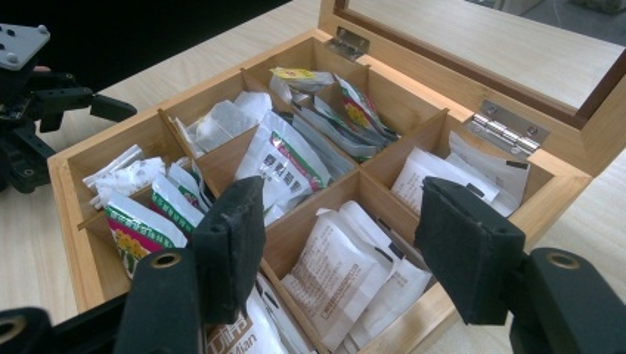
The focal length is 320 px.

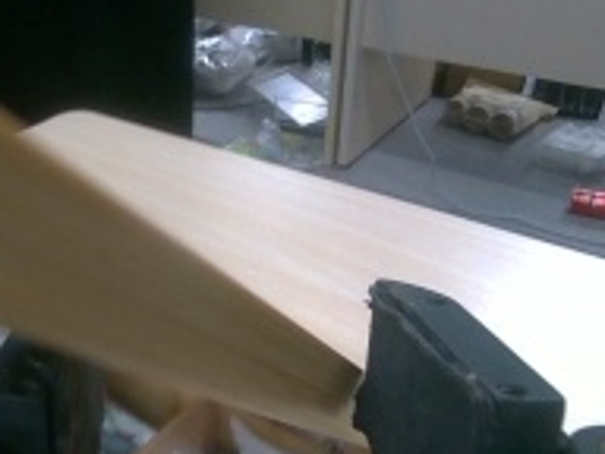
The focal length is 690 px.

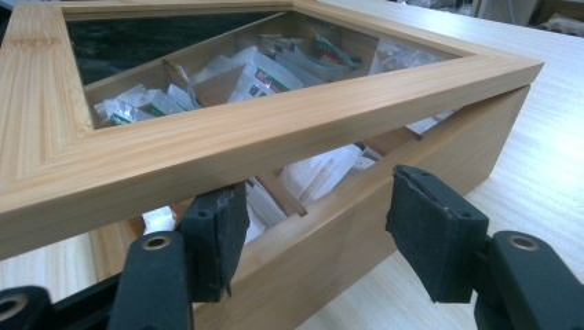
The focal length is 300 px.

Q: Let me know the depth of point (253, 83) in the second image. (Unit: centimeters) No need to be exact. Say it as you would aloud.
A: Two hundred thirty-four centimetres.
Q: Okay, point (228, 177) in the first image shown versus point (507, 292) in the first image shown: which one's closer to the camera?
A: Point (507, 292) in the first image shown.
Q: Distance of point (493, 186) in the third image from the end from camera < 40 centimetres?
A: Yes.
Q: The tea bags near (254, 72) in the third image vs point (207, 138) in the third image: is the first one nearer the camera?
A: No.
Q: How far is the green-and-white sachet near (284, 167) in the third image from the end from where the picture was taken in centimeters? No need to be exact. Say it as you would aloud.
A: Twenty centimetres.
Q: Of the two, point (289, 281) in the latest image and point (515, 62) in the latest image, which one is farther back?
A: Point (515, 62) in the latest image.
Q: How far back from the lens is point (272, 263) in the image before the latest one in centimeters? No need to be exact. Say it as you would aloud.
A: Forty-four centimetres.
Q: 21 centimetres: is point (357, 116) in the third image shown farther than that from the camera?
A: No.
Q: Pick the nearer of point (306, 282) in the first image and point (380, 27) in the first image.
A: Point (306, 282) in the first image.
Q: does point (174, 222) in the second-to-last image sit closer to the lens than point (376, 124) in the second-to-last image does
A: Yes.
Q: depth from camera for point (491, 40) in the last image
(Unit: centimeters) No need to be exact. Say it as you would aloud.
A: Thirty-seven centimetres.
